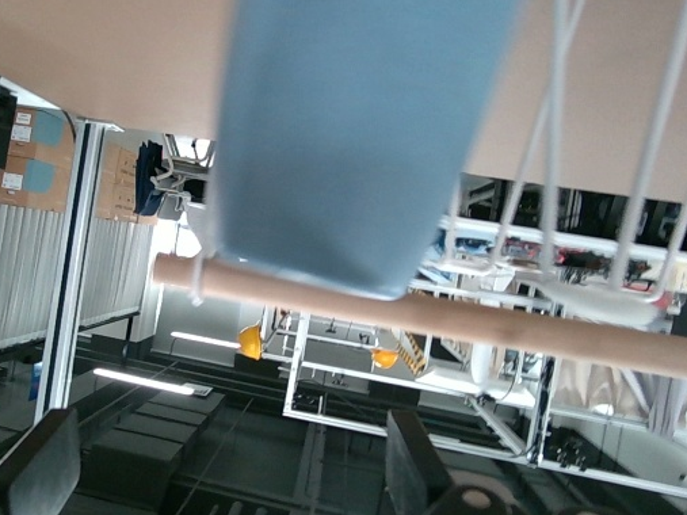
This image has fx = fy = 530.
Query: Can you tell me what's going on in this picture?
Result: An upside-down view of a workshop-like room shows a blurry light-blue object and a long tan bar up close, with white metal frames, yellow hard hats, cardboard boxes and ceiling lights beyond, and dark gripper fingers at the bottom edge.
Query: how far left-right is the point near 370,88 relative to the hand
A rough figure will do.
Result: Right: 3cm.
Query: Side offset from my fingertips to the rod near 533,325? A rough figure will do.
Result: Right: 10cm.
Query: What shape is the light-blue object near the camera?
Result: It looks roughly rectangular, with rounded corners at its lower end.
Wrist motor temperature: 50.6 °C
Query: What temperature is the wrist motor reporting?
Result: 50.6 °C
